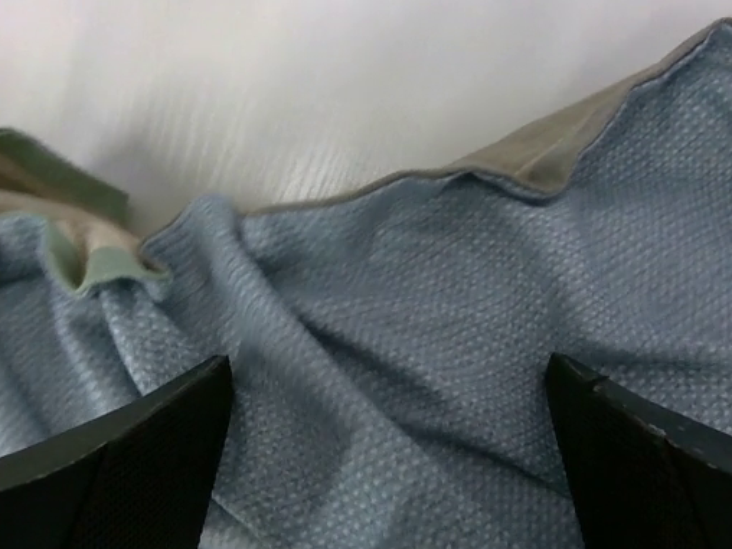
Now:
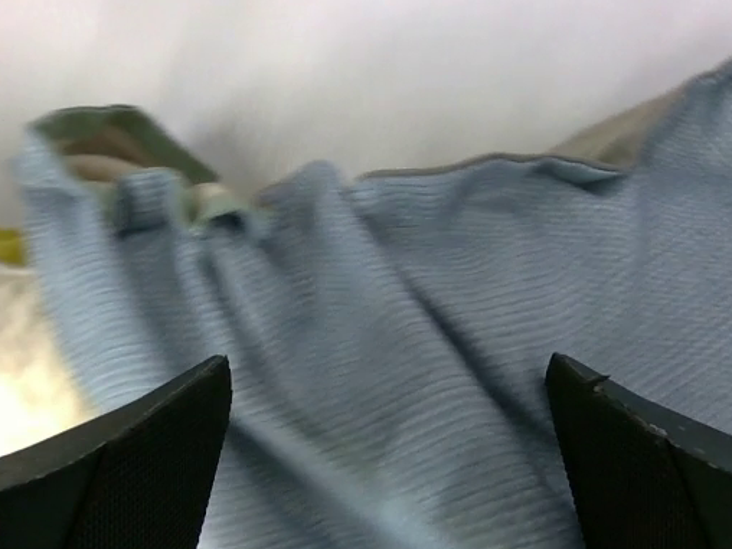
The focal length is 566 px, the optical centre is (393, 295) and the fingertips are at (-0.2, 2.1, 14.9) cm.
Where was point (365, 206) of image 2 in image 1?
[260, 246]
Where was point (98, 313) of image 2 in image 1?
out of view
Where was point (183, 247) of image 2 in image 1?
[64, 304]
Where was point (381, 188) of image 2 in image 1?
[276, 224]
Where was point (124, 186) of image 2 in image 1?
out of view
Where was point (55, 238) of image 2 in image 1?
out of view
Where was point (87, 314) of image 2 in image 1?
out of view
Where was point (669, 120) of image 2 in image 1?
[613, 123]
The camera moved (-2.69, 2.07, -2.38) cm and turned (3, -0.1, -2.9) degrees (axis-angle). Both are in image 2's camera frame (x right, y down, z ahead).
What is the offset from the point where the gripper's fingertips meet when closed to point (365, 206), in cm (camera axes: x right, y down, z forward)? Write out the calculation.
Same point in image 1: (260, 246)
Lens distortion: small
Corrected for the turn = (260, 246) rotated by (-3, 0.1, 2.9) degrees = (263, 269)
Parallax in x = 263 - 365 = -102 px
Pixels from centre = 263 - 393 = -130 px
Depth = (focal length * move right - pixels from centre * move ahead) / parallax = (566 * (-2.69) - (-130) * (-2.38)) / (-102) = (-1522.54 - 309.4) / (-102) = -1831.94 / (-102) = 18.0 cm
Right of the camera = (x - centre x) * depth / focal length = (365 - 393) * 18.0 / 566 = -0.9 cm
Down from the camera = (y - centre y) * depth / focal length = (206 - 295) * 18.0 / 566 = -2.8 cm
Offset = (right, down, depth) - fingertips = (-0.9, -2.8, 18.0) - (-0.2, 2.1, 14.9) = (-0.7, -4.9, 3.1) cm
If I closed now, would that point be between the fingertips? no
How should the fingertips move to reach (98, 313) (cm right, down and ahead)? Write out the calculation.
Same point in image 1: out of view, so can't triangulate
Depth by eye: about 16.0 cm
Right of the camera = (x - centre x) * depth / focal length = (98 - 393) * 16.0 / 566 = -8.3 cm
Down from the camera = (y - centre y) * depth / focal length = (313 - 295) * 16.0 / 566 = 0.5 cm
Offset = (right, down, depth) - fingertips = (-8.3, 0.5, 16.0) - (-0.2, 2.1, 14.9) = (-8.1, -1.6, 1.1) cm
If I closed now, would that point be between the fingertips? no
